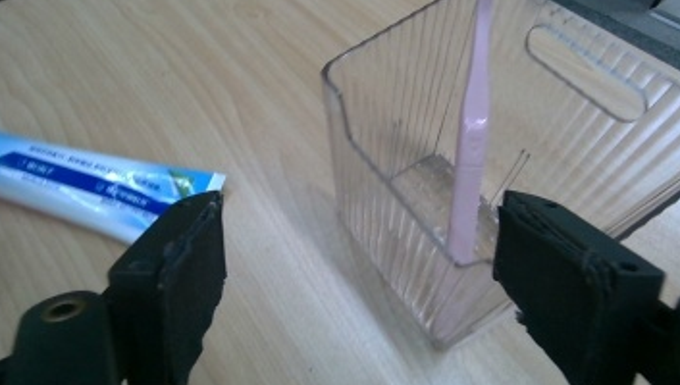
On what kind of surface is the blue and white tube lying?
A light wood-grain surface
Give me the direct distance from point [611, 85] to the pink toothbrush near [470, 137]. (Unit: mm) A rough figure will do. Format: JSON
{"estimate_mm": 53}
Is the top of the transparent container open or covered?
The top of the transparent container is open.
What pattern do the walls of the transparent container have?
Vertical ribbed lines
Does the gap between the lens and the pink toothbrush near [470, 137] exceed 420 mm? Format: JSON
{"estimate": false}
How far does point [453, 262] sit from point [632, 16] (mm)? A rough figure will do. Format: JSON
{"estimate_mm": 1469}
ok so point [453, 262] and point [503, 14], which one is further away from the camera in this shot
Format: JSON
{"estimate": "point [503, 14]"}
